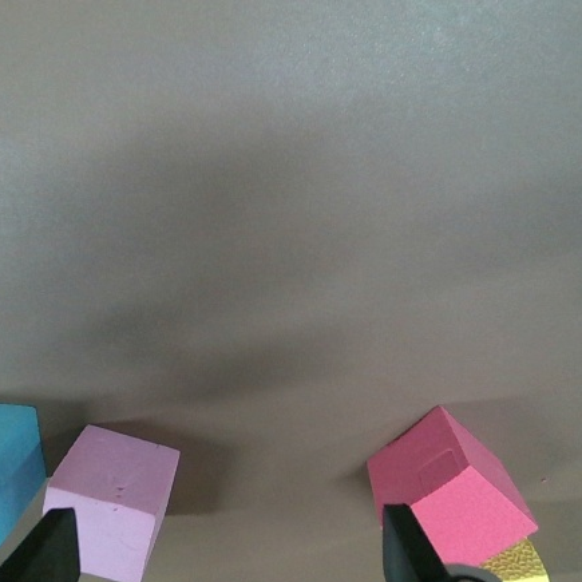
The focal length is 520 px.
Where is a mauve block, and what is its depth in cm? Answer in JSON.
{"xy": [113, 498], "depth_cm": 28.6}
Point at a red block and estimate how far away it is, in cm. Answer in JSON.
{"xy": [450, 485], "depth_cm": 26.4}
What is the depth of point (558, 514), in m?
0.34
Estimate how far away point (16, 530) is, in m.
0.38
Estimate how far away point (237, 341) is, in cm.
30.4
